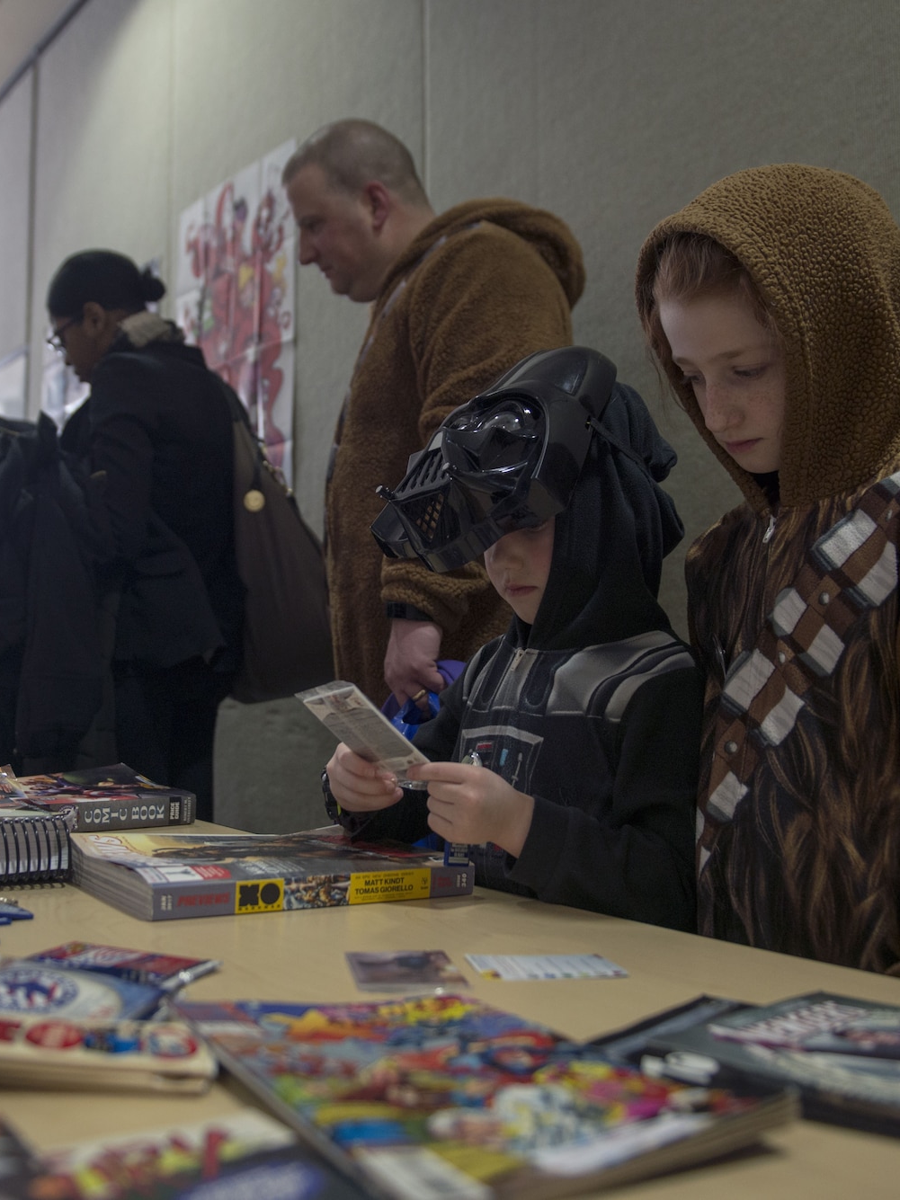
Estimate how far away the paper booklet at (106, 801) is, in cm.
149.2
